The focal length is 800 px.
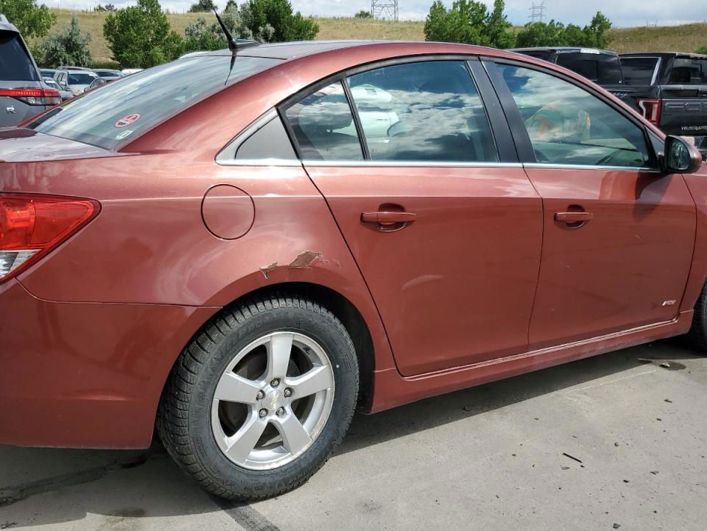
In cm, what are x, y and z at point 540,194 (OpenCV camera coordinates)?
(78, -29, 336)

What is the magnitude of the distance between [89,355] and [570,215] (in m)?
2.09

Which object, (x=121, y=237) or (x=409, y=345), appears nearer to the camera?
(x=121, y=237)

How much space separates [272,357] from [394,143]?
95 centimetres

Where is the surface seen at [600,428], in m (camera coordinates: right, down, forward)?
(1.10, 0.73, 3.59)

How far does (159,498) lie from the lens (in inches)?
112

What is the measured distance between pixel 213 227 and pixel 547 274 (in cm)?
158

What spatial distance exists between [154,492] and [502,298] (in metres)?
1.57

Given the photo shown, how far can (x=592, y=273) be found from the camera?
3626mm

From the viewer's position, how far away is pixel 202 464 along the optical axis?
262cm

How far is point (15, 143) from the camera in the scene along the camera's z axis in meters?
2.80

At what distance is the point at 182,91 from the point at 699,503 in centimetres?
245

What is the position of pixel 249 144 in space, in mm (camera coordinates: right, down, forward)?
(-351, -407, 2681)

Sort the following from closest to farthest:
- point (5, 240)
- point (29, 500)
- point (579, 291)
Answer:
point (5, 240) → point (29, 500) → point (579, 291)

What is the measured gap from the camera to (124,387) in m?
2.45

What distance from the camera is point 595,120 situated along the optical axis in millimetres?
3827

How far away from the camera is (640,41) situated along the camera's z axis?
7538 cm

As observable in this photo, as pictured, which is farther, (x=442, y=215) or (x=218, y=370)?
(x=442, y=215)

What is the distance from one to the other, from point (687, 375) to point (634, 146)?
130 cm

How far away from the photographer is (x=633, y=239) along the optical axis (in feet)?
12.4

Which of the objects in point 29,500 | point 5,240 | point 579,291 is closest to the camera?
point 5,240

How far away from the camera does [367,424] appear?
11.7 ft
